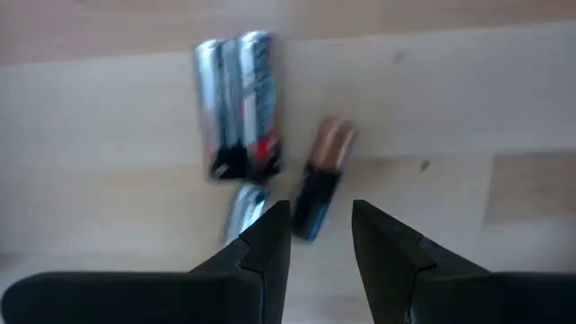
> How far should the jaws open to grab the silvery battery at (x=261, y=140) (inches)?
Approximately 0.5 in
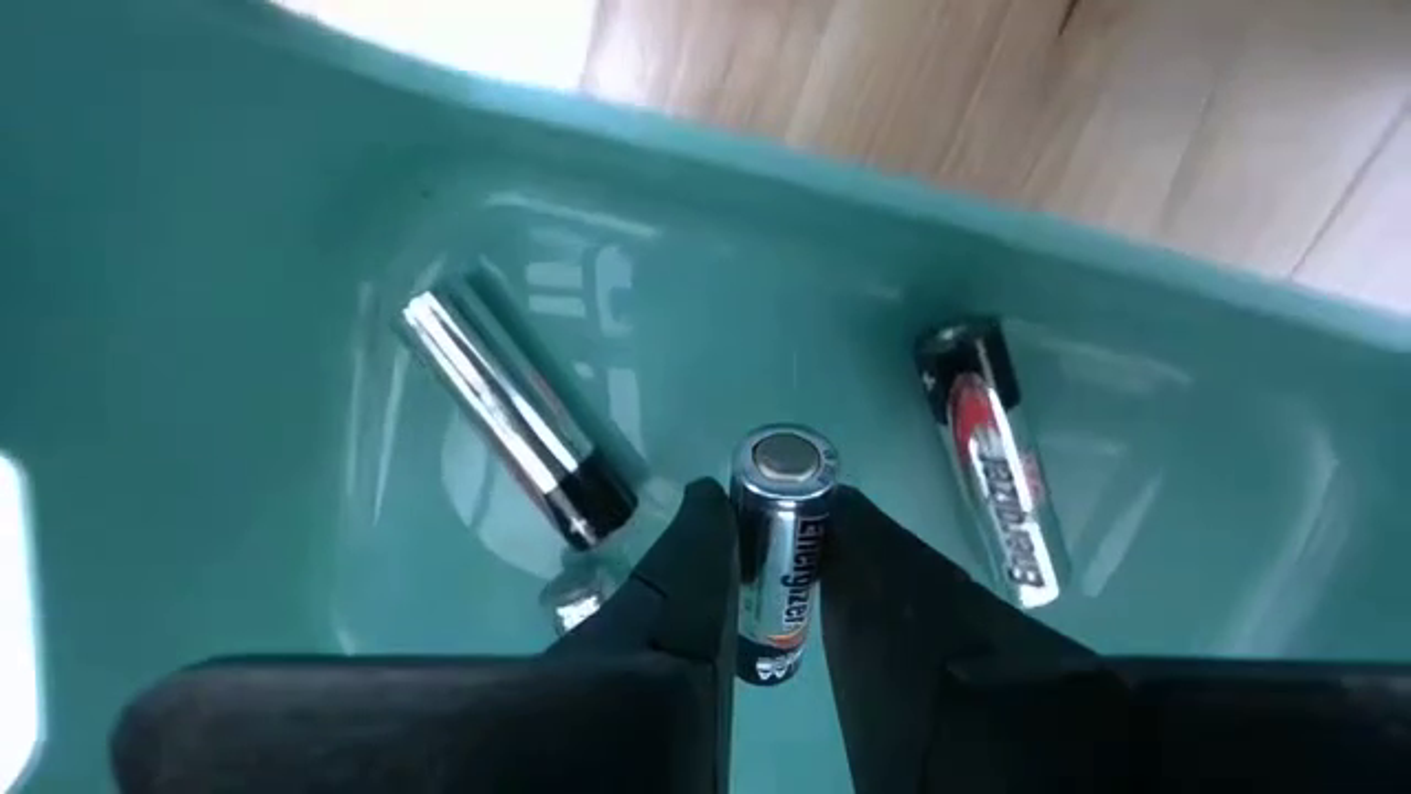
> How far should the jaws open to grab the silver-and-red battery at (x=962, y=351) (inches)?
Approximately 0.5 in
